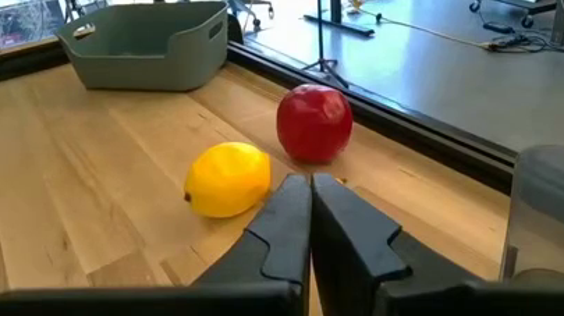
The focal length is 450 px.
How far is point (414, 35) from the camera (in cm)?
332.9
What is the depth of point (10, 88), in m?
0.626
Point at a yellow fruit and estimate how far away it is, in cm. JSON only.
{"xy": [229, 176], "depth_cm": 31.8}
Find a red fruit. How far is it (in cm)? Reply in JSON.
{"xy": [315, 121], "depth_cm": 36.7}
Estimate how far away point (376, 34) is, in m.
3.401
